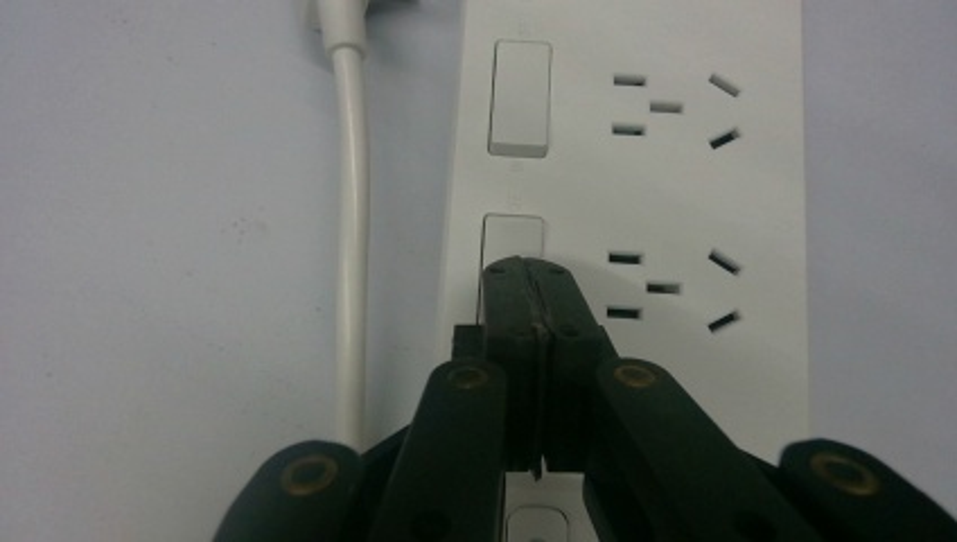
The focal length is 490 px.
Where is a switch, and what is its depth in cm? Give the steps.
Pixel: (522, 57)
Opposite edges: (492, 98), (547, 100)
Apparent size = √((547 - 492)² + (100 - 98)²) = 55 px
Real size ≈ 1.3 cm
Distance = focal length × real size / apparent size = 490 × 1.3 / 55 = 11.6 cm
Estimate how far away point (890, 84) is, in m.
0.14
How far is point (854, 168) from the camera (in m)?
0.14
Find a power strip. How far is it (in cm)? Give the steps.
Pixel: (628, 159)
Opposite edges: (448, 230), (804, 230)
Apparent size = 804 - 448 = 356 px
Real size ≈ 8.3 cm
Distance = focal length × real size / apparent size = 490 × 8.3 / 356 = 11.4 cm
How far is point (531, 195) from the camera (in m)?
0.12
